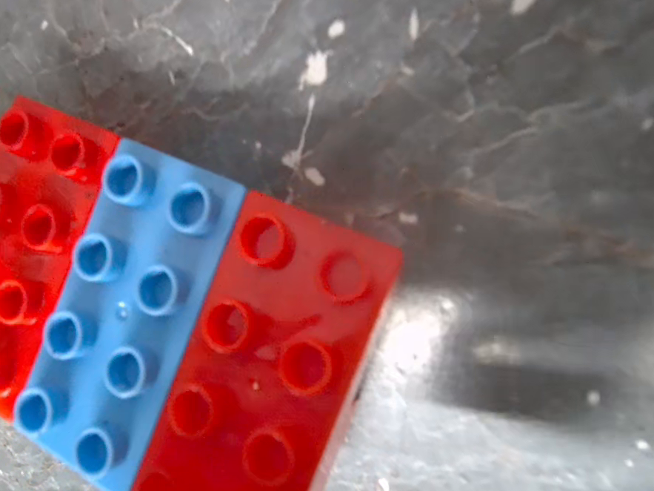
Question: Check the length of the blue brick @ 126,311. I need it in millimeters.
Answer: 61 millimetres

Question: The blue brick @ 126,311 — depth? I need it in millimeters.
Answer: 99 millimetres

